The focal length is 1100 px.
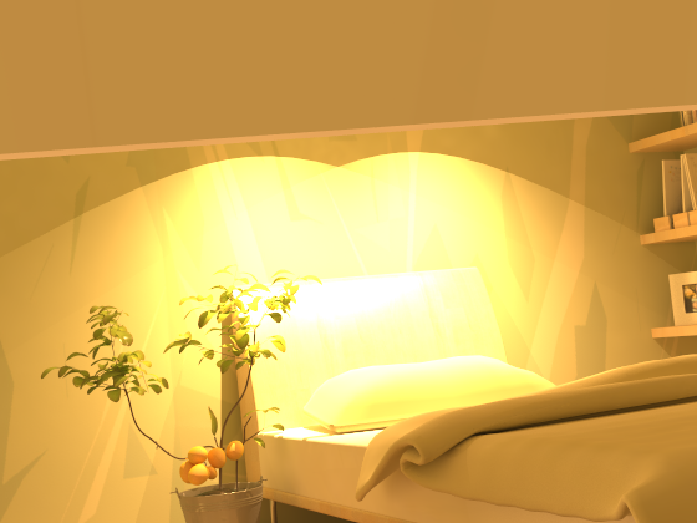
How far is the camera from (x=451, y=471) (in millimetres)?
2398

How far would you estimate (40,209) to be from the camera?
3.70 meters

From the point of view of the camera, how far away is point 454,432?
7.96 feet

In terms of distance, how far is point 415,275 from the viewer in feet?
13.8

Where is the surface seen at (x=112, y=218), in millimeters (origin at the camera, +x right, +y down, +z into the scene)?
(-812, -148, 3798)

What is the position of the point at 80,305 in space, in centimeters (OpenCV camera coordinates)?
(-90, 15, 372)

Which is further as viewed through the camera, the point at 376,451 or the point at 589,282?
the point at 589,282

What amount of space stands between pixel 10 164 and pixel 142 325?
27.4 inches

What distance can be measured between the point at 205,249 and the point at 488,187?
3.99ft

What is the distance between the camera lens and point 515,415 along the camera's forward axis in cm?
250

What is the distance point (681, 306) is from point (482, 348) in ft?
3.34

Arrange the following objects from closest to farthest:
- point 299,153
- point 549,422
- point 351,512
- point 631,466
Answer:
point 631,466 < point 549,422 < point 351,512 < point 299,153

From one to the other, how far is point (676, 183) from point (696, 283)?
0.43m

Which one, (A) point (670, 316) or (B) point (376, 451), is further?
(A) point (670, 316)

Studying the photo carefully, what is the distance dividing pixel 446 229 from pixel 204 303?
3.38 feet

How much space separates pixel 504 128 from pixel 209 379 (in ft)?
5.26

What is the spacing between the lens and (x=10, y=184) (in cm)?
367

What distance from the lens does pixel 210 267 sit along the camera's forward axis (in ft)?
12.9

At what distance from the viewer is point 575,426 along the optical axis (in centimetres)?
246

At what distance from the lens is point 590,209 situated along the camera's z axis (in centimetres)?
464

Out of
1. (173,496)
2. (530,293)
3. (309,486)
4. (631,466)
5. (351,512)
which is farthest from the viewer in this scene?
(530,293)

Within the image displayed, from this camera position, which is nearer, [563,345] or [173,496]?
[173,496]

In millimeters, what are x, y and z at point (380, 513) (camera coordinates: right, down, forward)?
(83, 657, 2880)
